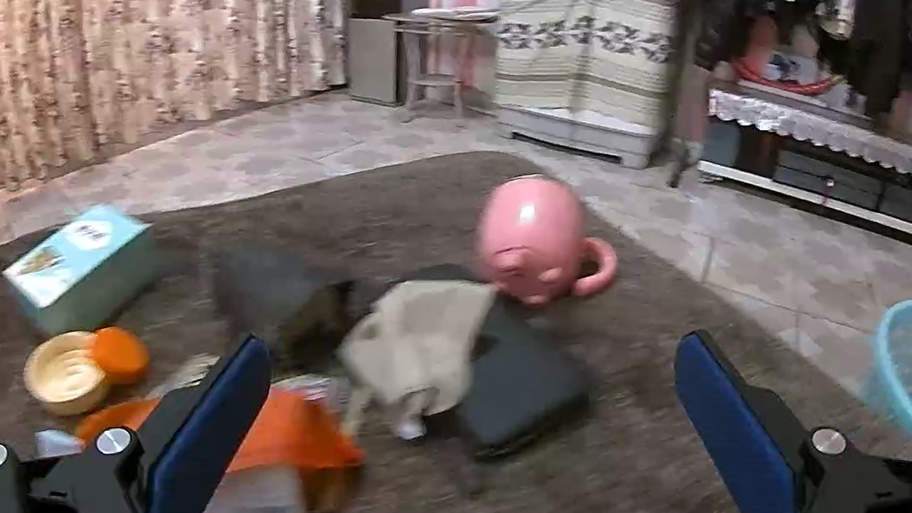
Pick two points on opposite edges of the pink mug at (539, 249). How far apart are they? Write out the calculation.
Physical size ~ 8.8 cm
Opposite edges: (497, 188), (568, 291)
Size in pixels = sqrt((568 - 497)**2 + (291 - 188)**2) = 125 px
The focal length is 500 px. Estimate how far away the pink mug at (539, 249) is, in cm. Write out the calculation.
Depth = focal length * physical size / size in pixels = 500 * 8.8 / 125 = 35.2 cm
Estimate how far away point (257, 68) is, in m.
2.499
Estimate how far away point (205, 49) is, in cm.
220.1
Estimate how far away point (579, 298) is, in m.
0.341
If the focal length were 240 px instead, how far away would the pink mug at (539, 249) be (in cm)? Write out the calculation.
Depth = focal length * physical size / size in pixels = 240 * 8.8 / 125 = 16.9 cm
